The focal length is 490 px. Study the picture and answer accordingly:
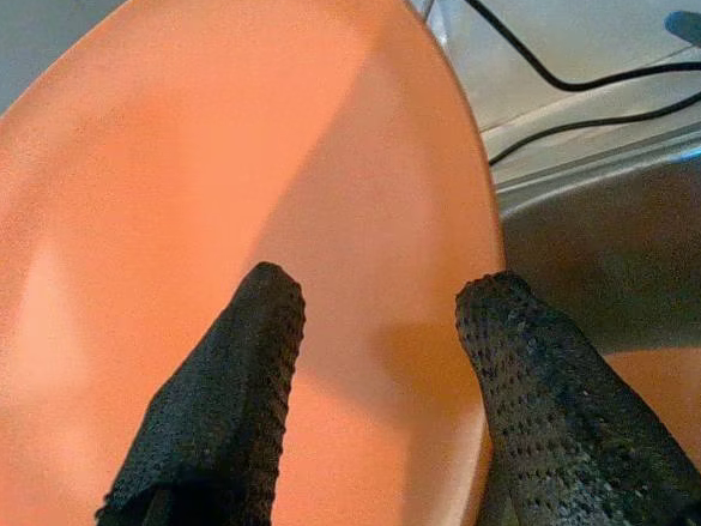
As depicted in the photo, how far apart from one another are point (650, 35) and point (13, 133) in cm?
43.3

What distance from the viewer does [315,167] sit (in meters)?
0.150

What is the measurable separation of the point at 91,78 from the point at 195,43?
0.055 metres

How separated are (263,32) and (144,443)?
0.148m

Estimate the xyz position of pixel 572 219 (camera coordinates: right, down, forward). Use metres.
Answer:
(0.171, -0.033, 0.367)

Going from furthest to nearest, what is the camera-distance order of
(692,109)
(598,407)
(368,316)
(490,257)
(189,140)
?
(692,109) > (189,140) > (368,316) > (490,257) > (598,407)

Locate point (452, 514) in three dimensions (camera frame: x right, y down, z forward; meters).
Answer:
(0.019, 0.047, 0.090)

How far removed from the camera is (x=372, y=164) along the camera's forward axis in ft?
0.443

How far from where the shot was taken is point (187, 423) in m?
0.062

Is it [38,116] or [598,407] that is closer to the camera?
[598,407]

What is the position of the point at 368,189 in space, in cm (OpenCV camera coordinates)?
(0.5, -2.0, 13.5)

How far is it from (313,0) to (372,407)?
4.92 inches

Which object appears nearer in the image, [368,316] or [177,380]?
[177,380]

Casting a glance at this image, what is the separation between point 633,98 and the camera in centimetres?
38.1

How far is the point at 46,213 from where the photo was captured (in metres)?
0.209

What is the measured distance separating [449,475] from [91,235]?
176 mm

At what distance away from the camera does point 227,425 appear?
0.201 ft

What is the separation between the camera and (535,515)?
0.069 m

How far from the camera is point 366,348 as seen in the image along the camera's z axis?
120mm

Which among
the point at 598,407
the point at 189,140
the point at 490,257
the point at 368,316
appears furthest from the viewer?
the point at 189,140

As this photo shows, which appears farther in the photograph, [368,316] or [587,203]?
[587,203]

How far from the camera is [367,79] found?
14.0 cm
